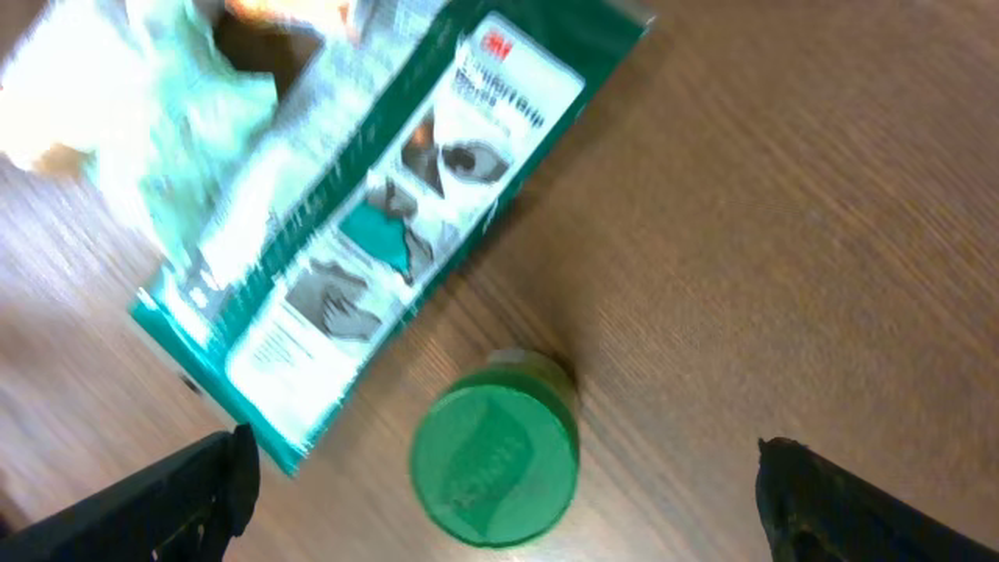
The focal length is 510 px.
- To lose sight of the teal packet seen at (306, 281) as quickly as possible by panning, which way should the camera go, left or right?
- Right.
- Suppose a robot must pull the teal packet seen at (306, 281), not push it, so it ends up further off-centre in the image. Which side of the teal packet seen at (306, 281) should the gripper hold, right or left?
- Left.
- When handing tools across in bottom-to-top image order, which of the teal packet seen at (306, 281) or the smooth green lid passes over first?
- The smooth green lid.
